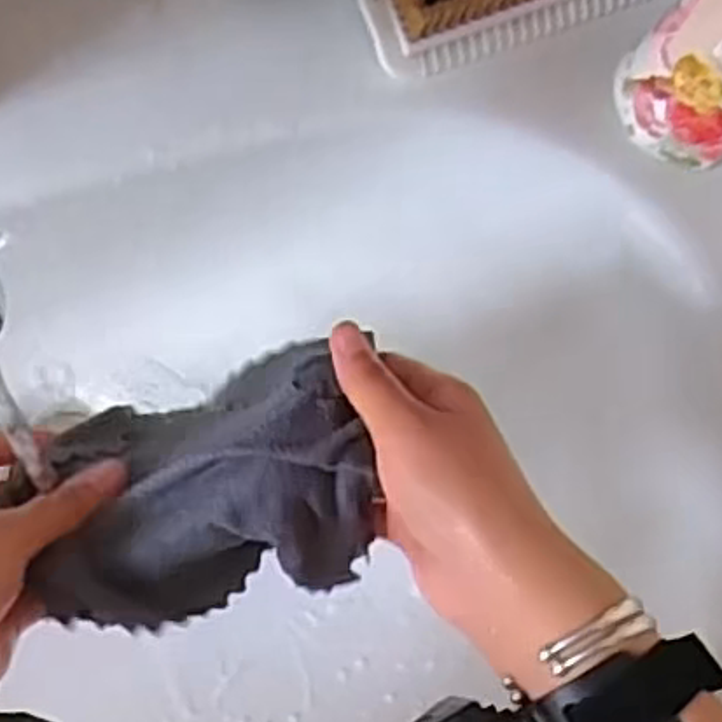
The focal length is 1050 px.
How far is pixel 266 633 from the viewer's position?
525 millimetres

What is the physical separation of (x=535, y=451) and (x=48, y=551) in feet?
0.846

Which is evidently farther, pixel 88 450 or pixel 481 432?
pixel 88 450

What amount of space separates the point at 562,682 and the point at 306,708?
0.198 metres

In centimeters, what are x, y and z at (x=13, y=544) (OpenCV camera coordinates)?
(-13.2, 7.0, 38.9)

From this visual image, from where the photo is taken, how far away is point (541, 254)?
529mm

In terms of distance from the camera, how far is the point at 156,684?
0.509 metres

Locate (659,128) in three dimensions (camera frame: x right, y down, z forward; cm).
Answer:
(12.9, -9.8, 47.9)

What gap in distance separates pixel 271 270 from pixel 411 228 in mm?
75

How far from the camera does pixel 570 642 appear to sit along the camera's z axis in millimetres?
337

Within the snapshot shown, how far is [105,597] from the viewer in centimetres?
39.2

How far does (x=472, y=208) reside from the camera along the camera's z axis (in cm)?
53.6

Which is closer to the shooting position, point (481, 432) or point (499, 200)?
point (481, 432)

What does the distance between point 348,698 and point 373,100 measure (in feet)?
0.917

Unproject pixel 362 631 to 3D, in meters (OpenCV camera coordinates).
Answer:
(0.001, 0.138, 0.521)

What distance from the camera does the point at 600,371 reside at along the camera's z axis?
0.525 meters

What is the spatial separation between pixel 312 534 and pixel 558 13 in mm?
262

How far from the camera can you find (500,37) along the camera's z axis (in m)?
0.498

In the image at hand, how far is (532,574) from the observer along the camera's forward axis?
34.4 centimetres

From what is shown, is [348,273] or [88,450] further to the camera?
[348,273]

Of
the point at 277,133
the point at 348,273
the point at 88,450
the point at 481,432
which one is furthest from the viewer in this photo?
the point at 348,273

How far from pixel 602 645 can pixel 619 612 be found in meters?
0.014

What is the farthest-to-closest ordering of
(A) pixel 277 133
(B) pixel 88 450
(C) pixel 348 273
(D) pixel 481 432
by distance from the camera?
(C) pixel 348 273, (A) pixel 277 133, (B) pixel 88 450, (D) pixel 481 432
